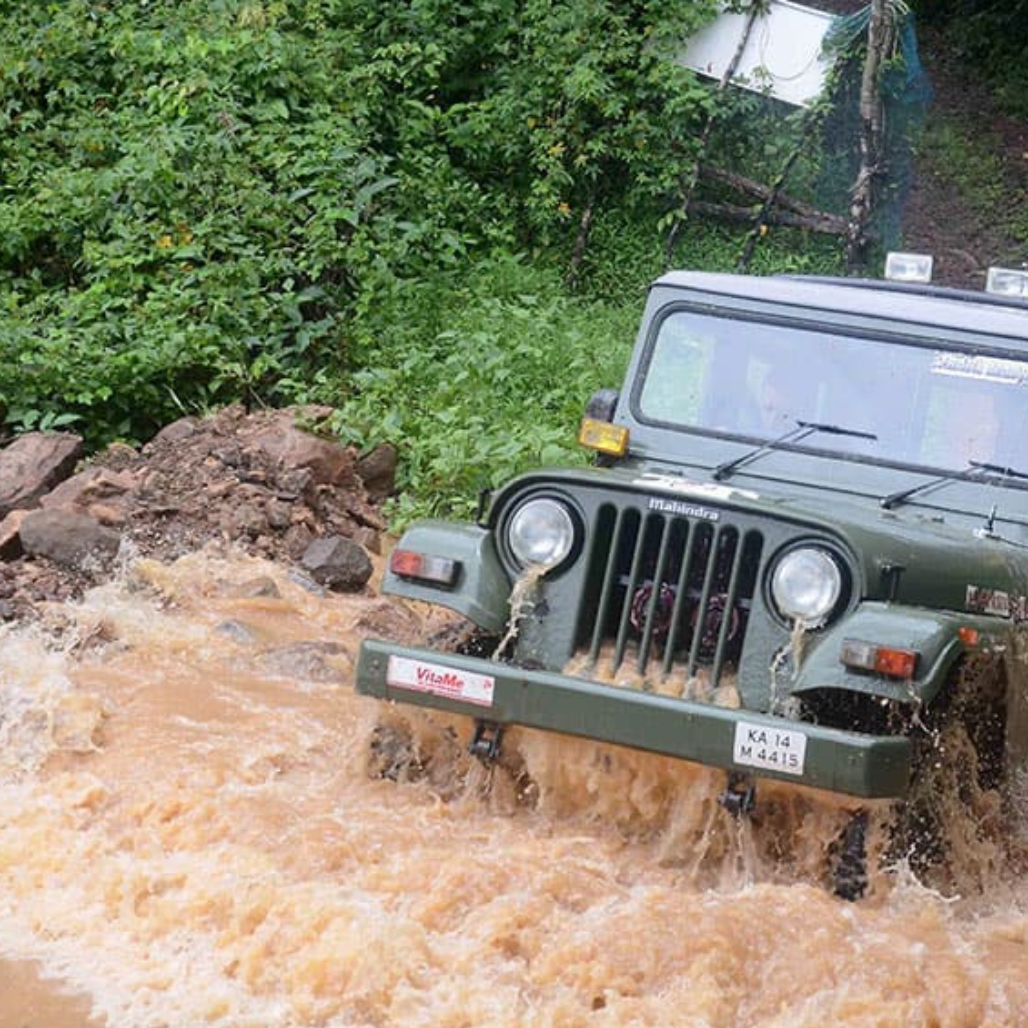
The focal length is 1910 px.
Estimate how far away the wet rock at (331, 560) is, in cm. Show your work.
Edges: (299, 564), (372, 564)
Actual size ~ 34.0 cm
Apparent size = 372 - 299 = 73 px
Depth = focal length * actual size / apparent size = 1910 * 34.0 / 73 = 889.6 cm
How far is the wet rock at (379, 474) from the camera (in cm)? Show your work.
Edges: (377, 443), (377, 500)
Actual size ~ 29.7 cm
Apparent size = 500 - 443 = 57 px
Depth = focal length * actual size / apparent size = 1910 * 29.7 / 57 = 995.2 cm
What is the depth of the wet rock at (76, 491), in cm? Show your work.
Edges: (44, 509), (114, 472)
Actual size ~ 36.4 cm
Apparent size = sqrt((114 - 44)**2 + (509 - 472)**2) = 79 px
Depth = focal length * actual size / apparent size = 1910 * 36.4 / 79 = 880.1 cm
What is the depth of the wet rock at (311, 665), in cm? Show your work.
Edges: (258, 656), (352, 665)
Actual size ~ 37.8 cm
Apparent size = sqrt((352 - 258)**2 + (665 - 656)**2) = 94 px
Depth = focal length * actual size / apparent size = 1910 * 37.8 / 94 = 768.1 cm
